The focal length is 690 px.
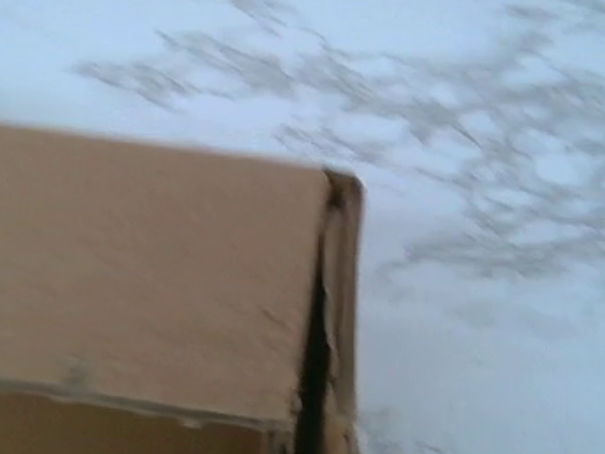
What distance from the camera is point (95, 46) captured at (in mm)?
372

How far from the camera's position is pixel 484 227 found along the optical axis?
0.314 metres

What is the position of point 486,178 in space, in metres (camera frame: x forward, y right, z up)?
(0.333, 0.085, 0.023)

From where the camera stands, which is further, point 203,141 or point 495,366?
point 203,141

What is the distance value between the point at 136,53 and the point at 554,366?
25.8cm

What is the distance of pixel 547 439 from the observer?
252 millimetres

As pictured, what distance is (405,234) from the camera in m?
0.306

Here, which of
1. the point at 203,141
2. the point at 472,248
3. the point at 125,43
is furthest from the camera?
the point at 125,43

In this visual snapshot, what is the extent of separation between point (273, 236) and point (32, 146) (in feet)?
0.131

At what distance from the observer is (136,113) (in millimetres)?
341

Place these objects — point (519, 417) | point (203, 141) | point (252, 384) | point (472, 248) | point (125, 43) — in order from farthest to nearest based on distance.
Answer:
point (125, 43) → point (203, 141) → point (472, 248) → point (519, 417) → point (252, 384)

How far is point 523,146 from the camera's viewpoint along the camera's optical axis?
0.350 metres

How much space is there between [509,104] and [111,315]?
1.065ft

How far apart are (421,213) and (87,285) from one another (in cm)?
24.5

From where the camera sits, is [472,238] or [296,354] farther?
[472,238]

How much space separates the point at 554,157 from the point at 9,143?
297 millimetres

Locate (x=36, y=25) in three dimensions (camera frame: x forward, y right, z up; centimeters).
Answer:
(38.1, -15.1, 11.4)

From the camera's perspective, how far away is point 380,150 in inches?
13.36

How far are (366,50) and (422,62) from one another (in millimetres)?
31

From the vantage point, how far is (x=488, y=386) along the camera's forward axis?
10.38 inches

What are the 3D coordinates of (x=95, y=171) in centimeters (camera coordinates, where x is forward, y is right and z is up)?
(9.8, -3.0, 0.8)

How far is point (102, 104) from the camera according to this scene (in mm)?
344
